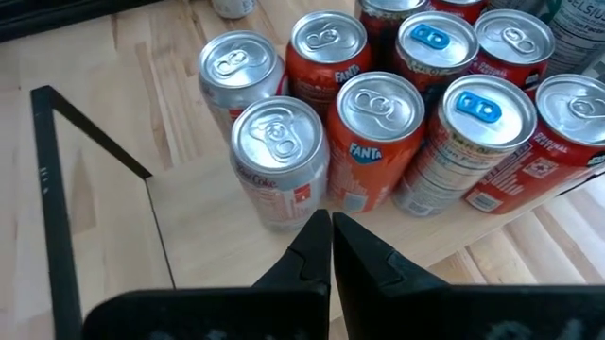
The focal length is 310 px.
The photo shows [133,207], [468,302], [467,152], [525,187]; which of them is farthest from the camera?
[133,207]

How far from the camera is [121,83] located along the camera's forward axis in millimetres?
423

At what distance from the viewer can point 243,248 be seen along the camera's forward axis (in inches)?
10.88

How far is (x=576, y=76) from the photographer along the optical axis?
0.198 metres

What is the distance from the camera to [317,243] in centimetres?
7.7

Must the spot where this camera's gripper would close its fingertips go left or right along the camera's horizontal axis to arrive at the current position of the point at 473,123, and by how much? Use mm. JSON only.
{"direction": "right", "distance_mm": 83}

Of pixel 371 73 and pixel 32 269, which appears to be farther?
pixel 32 269

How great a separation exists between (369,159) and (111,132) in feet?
1.154

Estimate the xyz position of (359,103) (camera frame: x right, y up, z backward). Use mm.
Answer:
(32, 42, -193)

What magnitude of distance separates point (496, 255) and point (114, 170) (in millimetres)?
437

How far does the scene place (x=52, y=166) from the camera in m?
0.163

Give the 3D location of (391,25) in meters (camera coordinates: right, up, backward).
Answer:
(0.060, 0.106, -0.221)

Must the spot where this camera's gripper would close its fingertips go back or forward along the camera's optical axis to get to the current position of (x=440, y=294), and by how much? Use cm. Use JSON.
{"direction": "back", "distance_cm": 7.1}

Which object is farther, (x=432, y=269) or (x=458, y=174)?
(x=432, y=269)

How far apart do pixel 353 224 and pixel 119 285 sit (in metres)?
0.313

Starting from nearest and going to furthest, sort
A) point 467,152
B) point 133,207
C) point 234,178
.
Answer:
point 467,152 → point 234,178 → point 133,207

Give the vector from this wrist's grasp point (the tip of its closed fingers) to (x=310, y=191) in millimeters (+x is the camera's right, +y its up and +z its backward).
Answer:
(-9, 5, -89)

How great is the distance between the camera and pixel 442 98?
180mm

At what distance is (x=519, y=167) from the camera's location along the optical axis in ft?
0.695

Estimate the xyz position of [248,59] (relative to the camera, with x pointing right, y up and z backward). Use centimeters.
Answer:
(-4.2, 7.7, -21.2)

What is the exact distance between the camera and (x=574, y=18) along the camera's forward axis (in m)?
0.208

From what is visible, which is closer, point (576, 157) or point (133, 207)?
point (576, 157)

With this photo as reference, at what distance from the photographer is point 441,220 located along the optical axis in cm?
28.4

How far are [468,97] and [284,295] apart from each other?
0.603ft

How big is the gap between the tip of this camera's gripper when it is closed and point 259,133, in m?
0.091

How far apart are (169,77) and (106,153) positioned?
13.2cm

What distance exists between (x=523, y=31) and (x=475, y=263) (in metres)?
0.216
